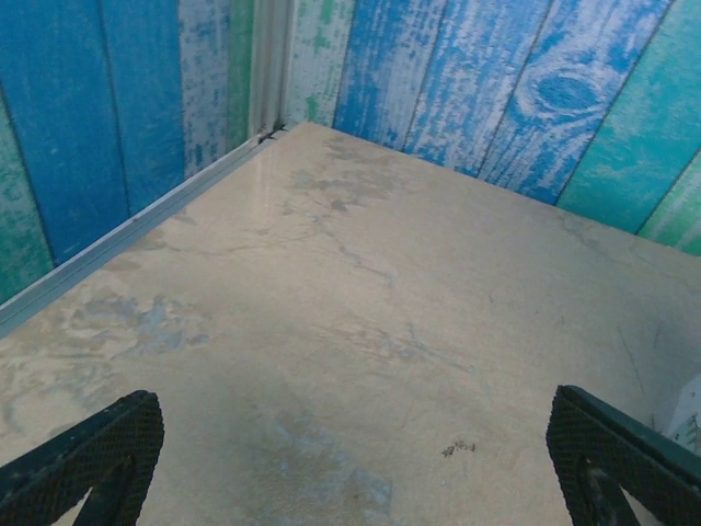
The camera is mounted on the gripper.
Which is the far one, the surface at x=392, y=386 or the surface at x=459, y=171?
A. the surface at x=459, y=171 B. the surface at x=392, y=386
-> A.
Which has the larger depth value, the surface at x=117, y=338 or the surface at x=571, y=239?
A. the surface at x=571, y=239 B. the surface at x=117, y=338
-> A.
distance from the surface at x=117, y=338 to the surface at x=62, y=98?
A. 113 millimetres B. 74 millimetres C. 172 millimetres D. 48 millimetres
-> C.
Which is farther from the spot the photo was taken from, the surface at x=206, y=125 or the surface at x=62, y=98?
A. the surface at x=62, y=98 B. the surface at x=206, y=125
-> B.
